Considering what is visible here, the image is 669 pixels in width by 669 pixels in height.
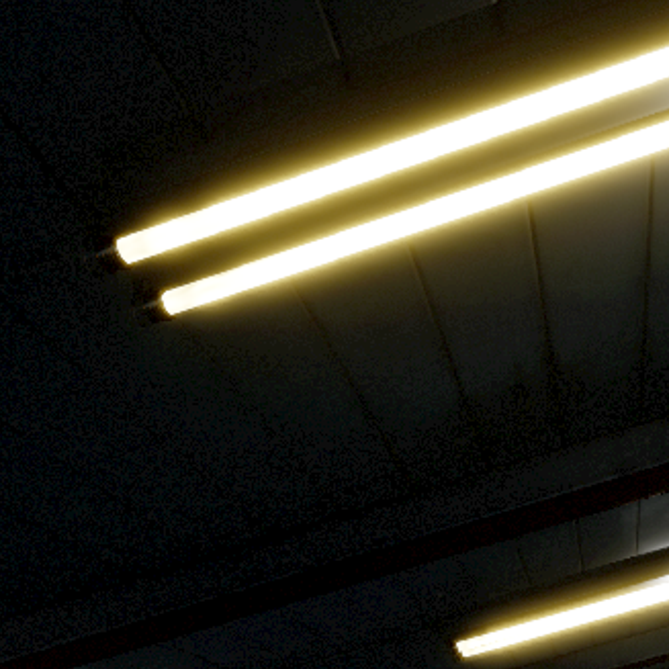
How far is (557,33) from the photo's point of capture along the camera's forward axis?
4.12ft

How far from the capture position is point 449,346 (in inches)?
81.8

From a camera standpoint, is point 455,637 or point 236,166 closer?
point 236,166

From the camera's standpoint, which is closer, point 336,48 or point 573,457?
point 336,48

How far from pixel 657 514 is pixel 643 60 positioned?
9.61 feet

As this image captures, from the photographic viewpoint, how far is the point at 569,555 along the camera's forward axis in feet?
12.0

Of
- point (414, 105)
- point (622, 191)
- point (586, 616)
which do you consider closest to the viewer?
point (414, 105)

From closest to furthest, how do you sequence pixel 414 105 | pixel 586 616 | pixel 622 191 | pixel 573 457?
pixel 414 105 → pixel 622 191 → pixel 573 457 → pixel 586 616

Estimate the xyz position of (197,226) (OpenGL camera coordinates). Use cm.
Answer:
(-27, 22, -135)

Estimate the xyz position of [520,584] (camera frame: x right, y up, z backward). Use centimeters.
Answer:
(114, -152, -391)

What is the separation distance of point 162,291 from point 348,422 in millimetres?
1008

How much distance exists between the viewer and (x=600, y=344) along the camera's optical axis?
2.17 metres

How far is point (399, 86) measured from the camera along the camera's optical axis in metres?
1.32

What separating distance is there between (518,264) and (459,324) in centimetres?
27

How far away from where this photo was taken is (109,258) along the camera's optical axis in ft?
4.51

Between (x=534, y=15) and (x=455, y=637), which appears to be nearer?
(x=534, y=15)

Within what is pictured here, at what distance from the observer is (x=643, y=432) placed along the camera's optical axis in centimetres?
259

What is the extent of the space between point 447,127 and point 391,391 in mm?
1138

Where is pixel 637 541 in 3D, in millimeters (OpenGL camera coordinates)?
(1769, -1201, -3666)

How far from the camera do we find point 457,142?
4.11 ft

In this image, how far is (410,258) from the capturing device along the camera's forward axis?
1767mm

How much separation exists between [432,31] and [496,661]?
5250 millimetres

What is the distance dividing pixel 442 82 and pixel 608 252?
2.78 feet
